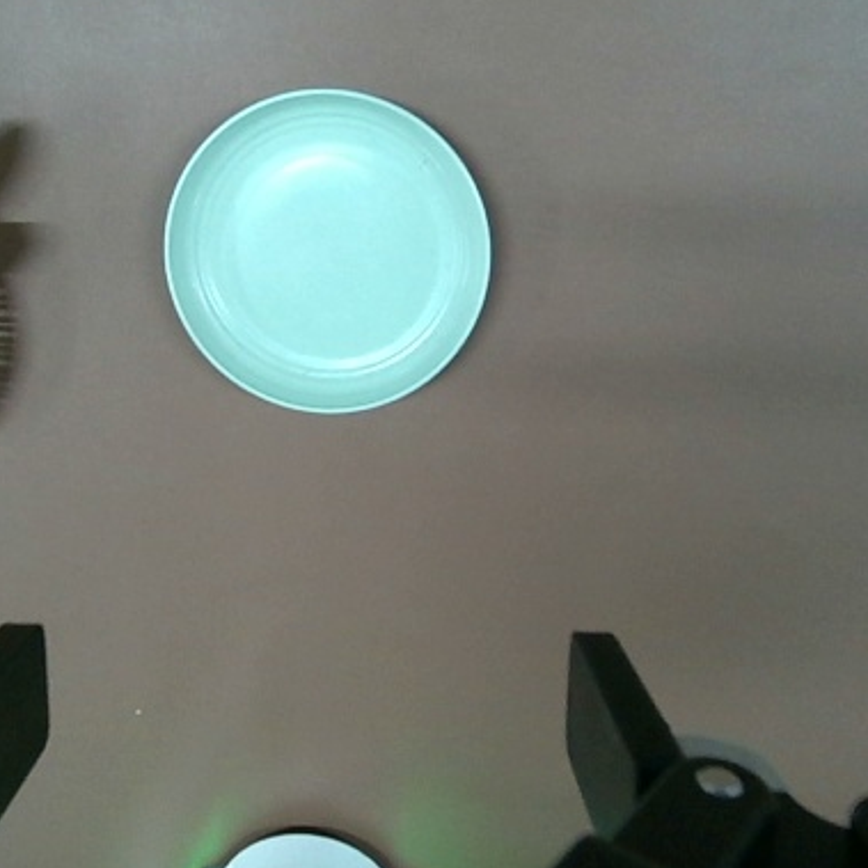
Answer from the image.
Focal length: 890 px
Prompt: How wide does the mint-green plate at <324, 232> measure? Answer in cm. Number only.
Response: 20

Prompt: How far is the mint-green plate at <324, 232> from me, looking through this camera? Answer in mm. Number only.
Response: 558

